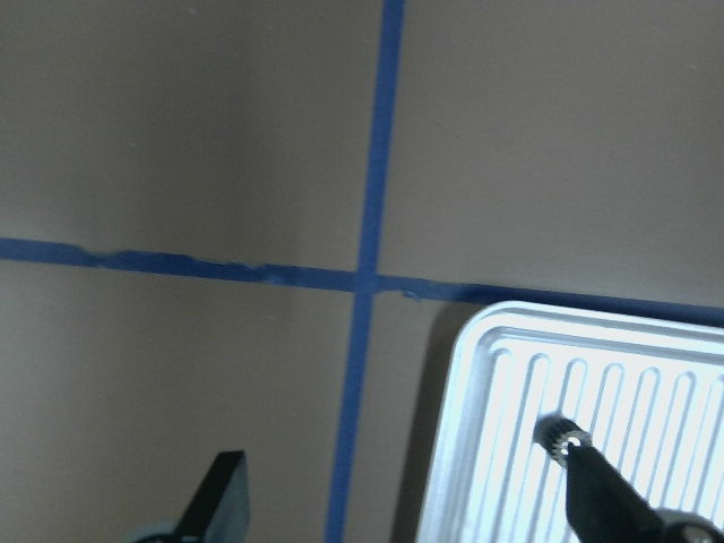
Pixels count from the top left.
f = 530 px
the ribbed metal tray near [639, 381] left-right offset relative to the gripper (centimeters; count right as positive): 12.8
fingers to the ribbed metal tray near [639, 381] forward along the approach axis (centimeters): 10.6
